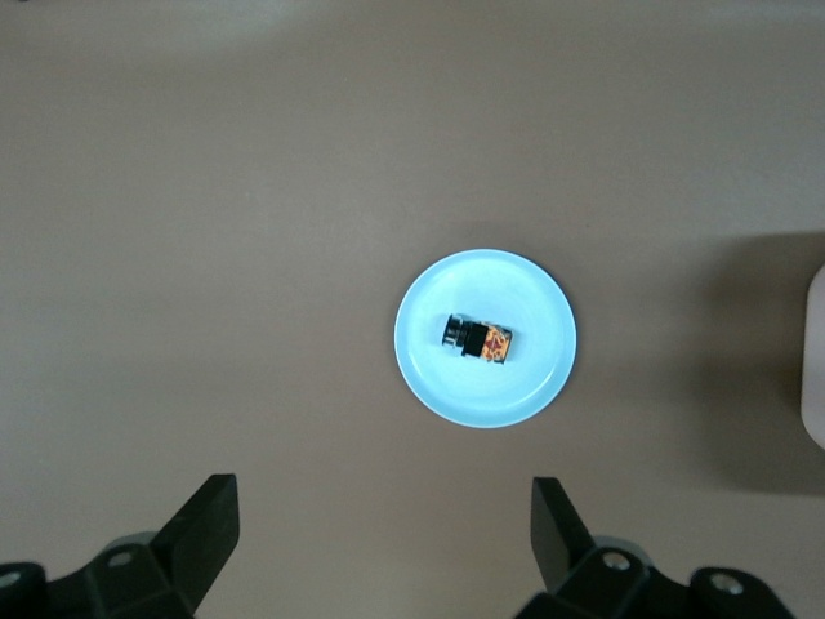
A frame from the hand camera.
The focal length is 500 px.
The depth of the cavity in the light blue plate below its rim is 0.012 m.
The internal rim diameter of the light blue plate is 0.174 m.
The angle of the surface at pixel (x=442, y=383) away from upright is 82 degrees.
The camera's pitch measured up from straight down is 12 degrees.
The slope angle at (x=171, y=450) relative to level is 0 degrees.
